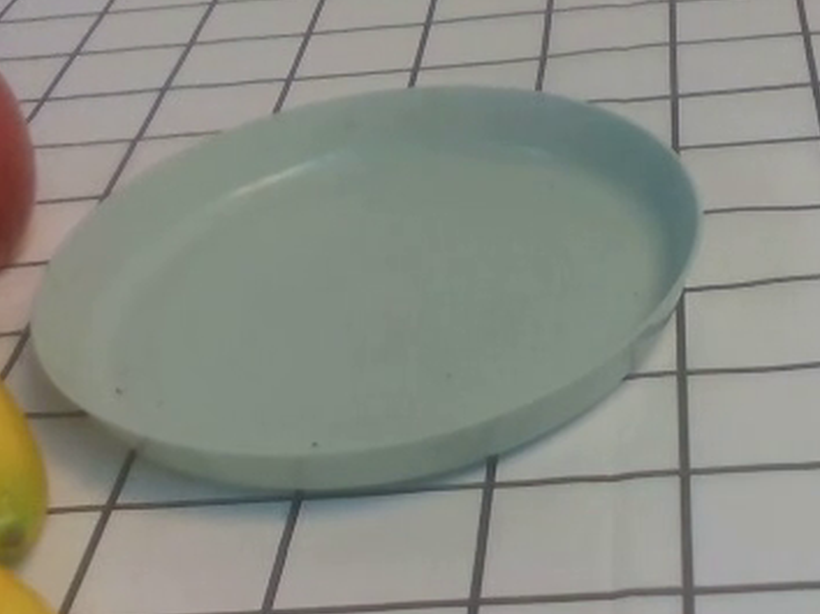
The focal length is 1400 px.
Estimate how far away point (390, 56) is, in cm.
51.7
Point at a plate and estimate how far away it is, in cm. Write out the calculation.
Position in the image: (367, 290)
Edge pixels: (40, 357), (699, 225)
Apparent size = √((699 - 40)² + (357 - 225)²) = 672 px
Physical size ≈ 17.6 cm
Depth = focal length · physical size / apparent size = 1400 · 17.6 / 672 = 36.7 cm
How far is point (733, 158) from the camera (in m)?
0.43
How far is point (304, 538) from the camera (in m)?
0.33
